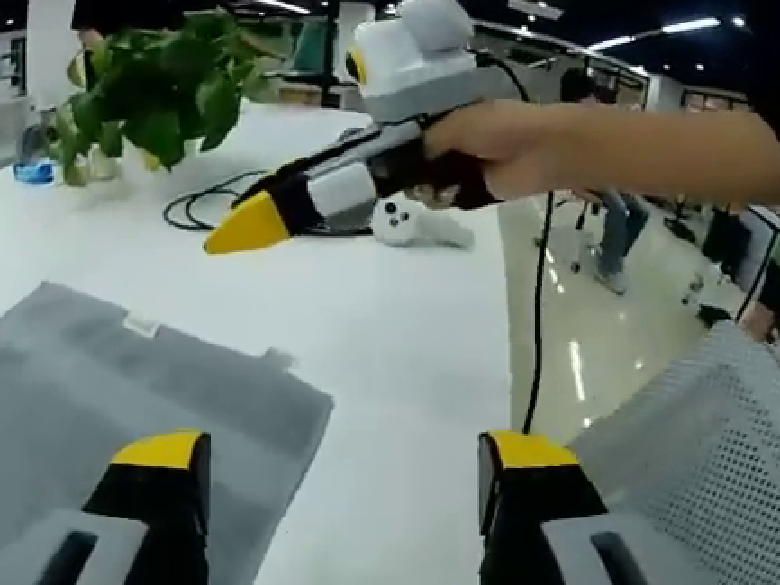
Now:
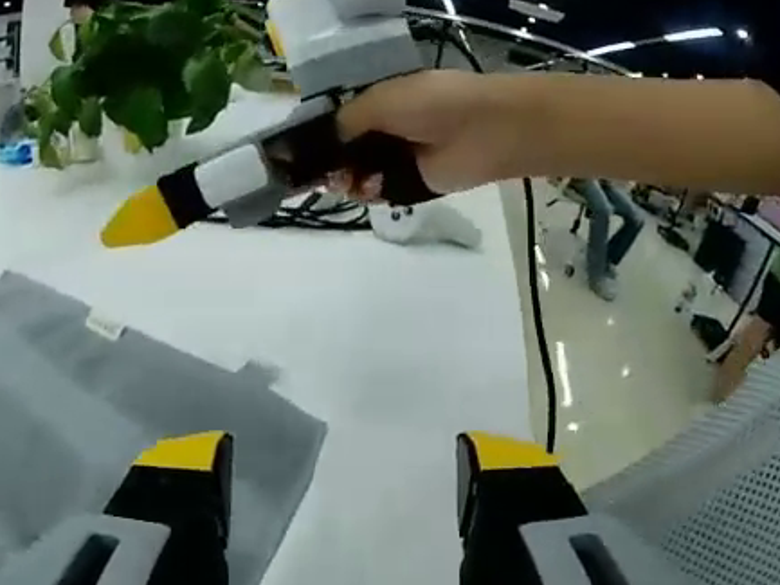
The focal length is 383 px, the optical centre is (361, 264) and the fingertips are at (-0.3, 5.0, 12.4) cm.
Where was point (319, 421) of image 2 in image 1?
[326, 395]
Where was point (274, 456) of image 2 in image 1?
[288, 425]
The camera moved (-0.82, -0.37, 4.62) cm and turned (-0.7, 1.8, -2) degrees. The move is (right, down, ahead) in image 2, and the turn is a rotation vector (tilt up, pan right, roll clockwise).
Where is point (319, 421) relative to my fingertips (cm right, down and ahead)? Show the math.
Same point in image 1: (326, 395)
Lens distortion: too large to triangulate
Depth by eye ≈ 21.4 cm
Right of the camera ≈ -2.5 cm
Down from the camera ≈ 9.3 cm
From the fingertips = (right, down, depth) − fingertips = (-2.5, 9.3, 21.4) − (-0.3, 5.0, 12.4) = (-2.2, 4.3, 9.0) cm
Is that point where the fingertips would close? no
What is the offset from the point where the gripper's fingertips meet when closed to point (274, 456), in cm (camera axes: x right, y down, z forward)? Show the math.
Same point in image 1: (288, 425)
Lens distortion: too large to triangulate
Depth by eye ≈ 18.6 cm
Right of the camera ≈ -4.7 cm
Down from the camera ≈ 10.5 cm
From the fingertips = (right, down, depth) − fingertips = (-4.7, 10.5, 18.6) − (-0.3, 5.0, 12.4) = (-4.4, 5.5, 6.2) cm
Is that point where the fingertips would close? no
